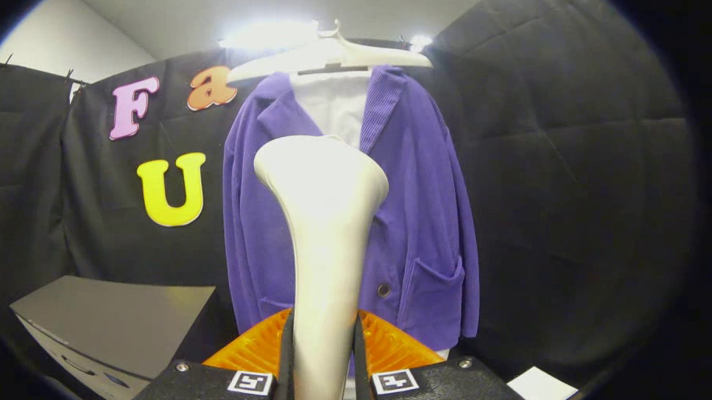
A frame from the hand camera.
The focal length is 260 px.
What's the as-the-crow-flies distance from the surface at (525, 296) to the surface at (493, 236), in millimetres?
about 273 millimetres
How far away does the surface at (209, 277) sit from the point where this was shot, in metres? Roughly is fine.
about 0.84 metres
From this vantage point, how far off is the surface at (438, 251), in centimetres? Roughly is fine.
about 36 centimetres
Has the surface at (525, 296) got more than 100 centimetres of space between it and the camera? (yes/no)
no
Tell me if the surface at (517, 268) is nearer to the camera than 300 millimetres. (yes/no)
no
